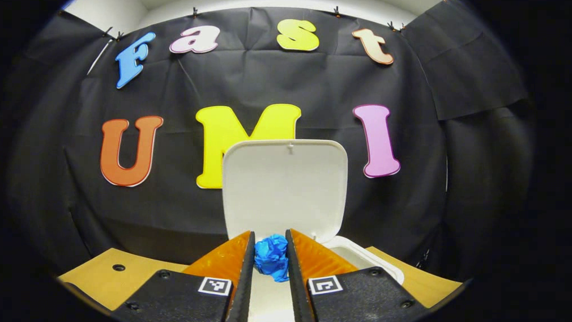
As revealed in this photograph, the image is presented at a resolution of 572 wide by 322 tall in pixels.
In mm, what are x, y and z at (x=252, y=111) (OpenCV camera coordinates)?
(-117, -195, 605)

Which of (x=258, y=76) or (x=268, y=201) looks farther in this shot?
(x=258, y=76)

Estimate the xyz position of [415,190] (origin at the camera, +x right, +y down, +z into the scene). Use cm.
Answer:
(53.1, 13.8, 59.1)

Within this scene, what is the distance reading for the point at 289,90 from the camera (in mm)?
657

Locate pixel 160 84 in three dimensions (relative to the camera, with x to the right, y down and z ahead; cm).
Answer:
(-49.1, -34.3, 52.7)

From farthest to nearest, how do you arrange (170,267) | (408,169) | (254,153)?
1. (408,169)
2. (170,267)
3. (254,153)

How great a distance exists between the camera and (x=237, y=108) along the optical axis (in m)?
0.593

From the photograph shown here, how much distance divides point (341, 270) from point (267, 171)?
19.9 centimetres

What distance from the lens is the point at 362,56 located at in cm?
64.8

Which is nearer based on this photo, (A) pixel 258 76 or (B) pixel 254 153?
(B) pixel 254 153

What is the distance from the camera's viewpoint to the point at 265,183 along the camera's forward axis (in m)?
0.262

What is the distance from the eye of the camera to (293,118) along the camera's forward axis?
24.84 inches

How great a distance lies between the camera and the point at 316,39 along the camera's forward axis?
0.687 meters

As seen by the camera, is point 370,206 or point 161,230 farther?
point 370,206

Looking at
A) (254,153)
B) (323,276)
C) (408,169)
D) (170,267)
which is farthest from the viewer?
(408,169)

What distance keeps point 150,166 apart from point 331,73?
0.806 m

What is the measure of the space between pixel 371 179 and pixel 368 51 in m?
0.660

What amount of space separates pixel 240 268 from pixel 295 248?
4.2cm

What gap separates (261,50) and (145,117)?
0.567m

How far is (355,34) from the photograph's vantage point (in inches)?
26.10

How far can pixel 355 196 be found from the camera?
579mm

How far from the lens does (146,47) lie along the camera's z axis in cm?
49.7

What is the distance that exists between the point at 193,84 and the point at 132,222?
2.058ft
